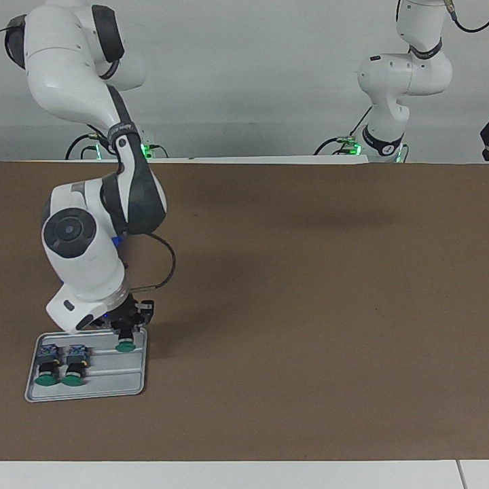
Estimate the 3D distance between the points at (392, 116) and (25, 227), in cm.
105.7
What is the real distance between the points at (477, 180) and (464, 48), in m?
0.742
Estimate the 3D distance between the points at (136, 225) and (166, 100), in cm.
128.9
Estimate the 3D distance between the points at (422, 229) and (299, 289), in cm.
38.4
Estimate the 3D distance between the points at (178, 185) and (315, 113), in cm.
93.8
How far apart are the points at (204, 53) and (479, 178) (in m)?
1.083
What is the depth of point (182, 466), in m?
0.774
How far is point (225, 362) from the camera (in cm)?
89.3
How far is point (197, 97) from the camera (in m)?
1.768
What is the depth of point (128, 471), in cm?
77.0
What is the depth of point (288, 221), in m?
1.116
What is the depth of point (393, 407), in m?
0.843
